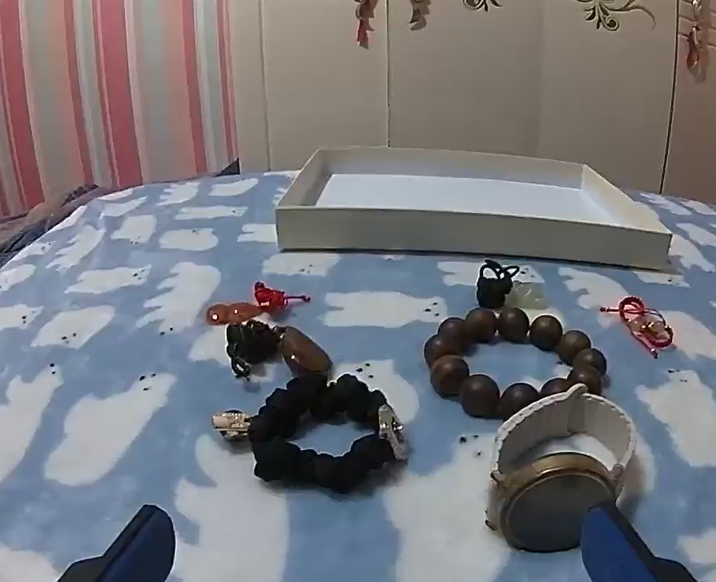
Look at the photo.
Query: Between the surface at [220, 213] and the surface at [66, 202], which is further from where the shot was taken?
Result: The surface at [66, 202] is deeper.
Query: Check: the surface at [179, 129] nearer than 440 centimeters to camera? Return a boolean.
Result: true
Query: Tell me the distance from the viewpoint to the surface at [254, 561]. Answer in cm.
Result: About 15.0 centimeters.
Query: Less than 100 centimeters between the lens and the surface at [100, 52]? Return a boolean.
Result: false
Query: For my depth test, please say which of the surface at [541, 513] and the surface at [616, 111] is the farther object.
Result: The surface at [616, 111] lies farther out.
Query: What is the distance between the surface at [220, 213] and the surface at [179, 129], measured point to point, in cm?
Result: ~155.1 centimeters
